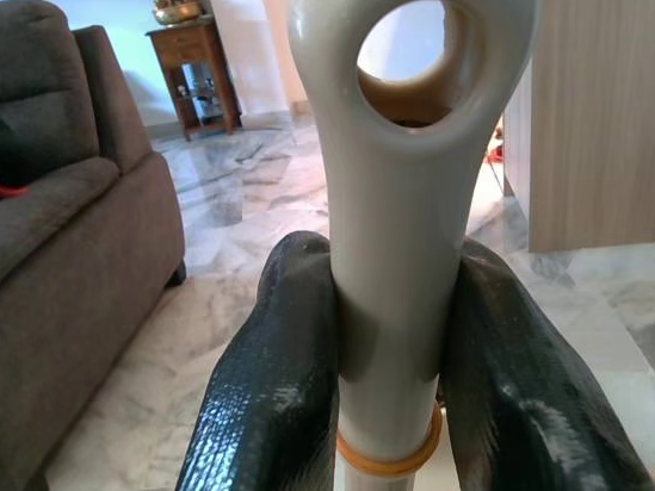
Out of point 535,101 and the broom at 395,205, which one is the farther away? Don't guess: give "skip" if it isn't shown. point 535,101
Tell me how far into the scene point 653,330 sits, measured from the camera. Roughly is fine. Don't use digits. one thousand twenty-nine millimetres
